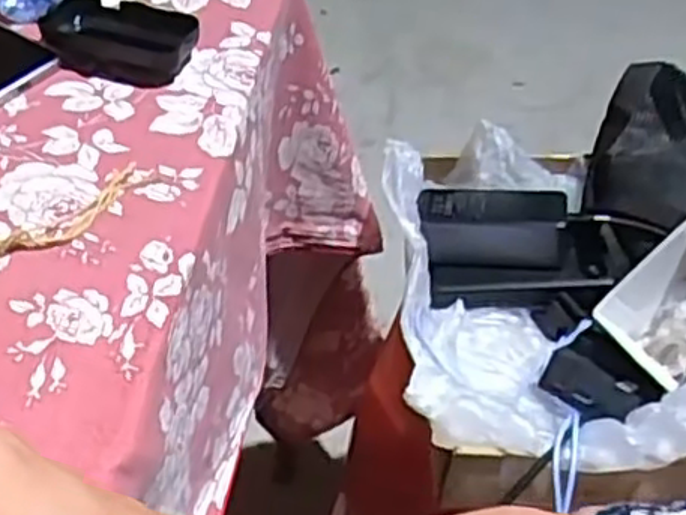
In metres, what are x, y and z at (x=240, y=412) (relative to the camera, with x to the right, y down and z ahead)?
(-0.074, 0.109, 0.644)

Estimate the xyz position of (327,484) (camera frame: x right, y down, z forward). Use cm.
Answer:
(-2.6, 31.9, 130.8)

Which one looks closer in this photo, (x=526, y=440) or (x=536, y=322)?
(x=526, y=440)

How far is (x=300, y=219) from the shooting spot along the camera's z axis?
2.709ft

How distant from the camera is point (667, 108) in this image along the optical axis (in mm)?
844

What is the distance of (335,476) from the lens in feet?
4.302

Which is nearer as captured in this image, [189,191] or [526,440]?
[189,191]

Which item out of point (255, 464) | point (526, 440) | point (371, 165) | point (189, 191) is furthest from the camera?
point (371, 165)

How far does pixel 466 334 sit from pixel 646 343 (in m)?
0.138

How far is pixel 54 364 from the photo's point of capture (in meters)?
0.418

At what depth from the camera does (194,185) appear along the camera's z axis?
510mm

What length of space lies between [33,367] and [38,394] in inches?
0.60

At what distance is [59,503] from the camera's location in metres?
0.200

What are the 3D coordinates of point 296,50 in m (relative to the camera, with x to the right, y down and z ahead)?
(-0.039, -0.171, 0.729)

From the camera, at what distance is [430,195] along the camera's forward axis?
0.834 m

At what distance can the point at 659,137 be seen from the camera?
2.761ft

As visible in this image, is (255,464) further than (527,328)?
Yes

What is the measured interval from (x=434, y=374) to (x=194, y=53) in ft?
0.936

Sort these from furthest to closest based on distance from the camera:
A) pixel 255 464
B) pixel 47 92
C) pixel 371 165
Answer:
pixel 371 165 → pixel 255 464 → pixel 47 92

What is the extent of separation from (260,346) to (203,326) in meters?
0.143

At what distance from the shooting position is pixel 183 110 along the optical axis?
56.0 cm

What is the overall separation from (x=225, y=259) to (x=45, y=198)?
0.378 ft

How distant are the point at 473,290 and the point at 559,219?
97 millimetres
